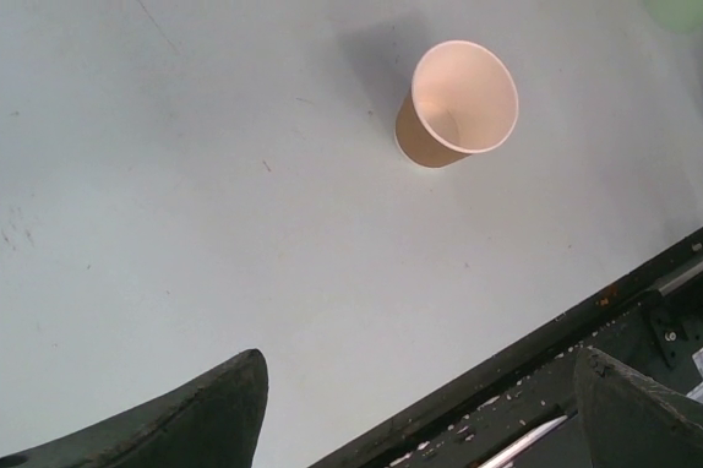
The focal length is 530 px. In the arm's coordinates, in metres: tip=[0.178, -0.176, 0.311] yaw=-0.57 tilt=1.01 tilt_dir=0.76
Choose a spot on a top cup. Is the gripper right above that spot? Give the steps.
Top cup: at (459, 109)
Going straight down, the gripper lands at: (292, 346)
Offset right in the image: about 0.142 m
Offset up in the image: about 0.214 m
Image right, in the arm's axes = (cos(yaw), sin(yaw)) = (cos(-0.57), sin(-0.57)) = (0.842, -0.540)
Image up, in the arm's axes = (-sin(yaw), cos(yaw)) = (0.540, 0.842)
Move = offset right * image right + offset up * image up = 0.142 * (0.842, -0.540) + 0.214 * (0.540, 0.842) = (0.235, 0.104) m
Target = tip + move = (0.178, -0.176) + (0.235, 0.104) = (0.413, -0.072) m
Distance to move = sqrt(0.235^2 + 0.104^2) = 0.257 m
Lined up (within 0.02 m)? 0.257 >= 0.02, so no
